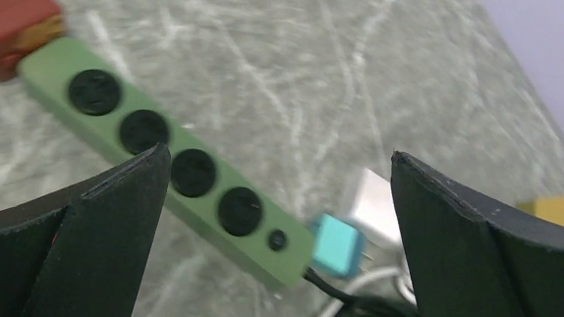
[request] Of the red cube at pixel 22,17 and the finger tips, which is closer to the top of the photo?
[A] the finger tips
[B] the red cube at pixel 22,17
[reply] B
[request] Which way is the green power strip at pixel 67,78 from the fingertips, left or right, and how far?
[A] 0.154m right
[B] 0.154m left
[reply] B
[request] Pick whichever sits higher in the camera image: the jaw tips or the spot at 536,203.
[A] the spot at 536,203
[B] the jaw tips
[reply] B
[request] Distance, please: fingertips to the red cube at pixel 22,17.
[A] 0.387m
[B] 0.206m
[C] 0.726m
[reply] B
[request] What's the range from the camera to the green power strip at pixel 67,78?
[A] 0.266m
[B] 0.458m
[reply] A
